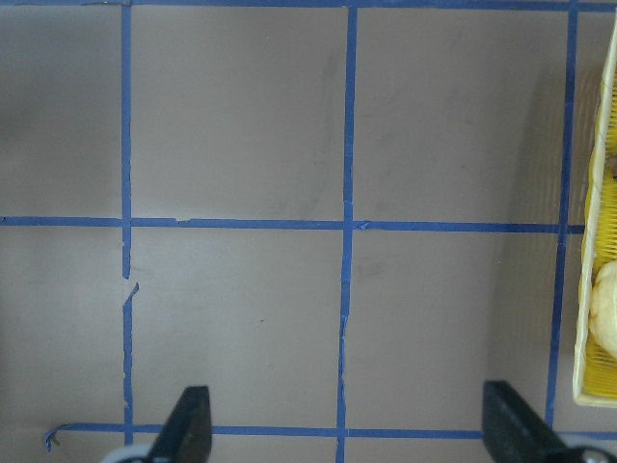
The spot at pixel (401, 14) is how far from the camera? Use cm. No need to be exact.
Looks like 47 cm.
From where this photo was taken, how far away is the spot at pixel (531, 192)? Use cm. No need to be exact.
It's 49 cm away.
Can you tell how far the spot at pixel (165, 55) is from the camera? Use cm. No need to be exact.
I'd estimate 48 cm.
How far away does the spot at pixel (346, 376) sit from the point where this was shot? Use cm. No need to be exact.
It's about 50 cm away.
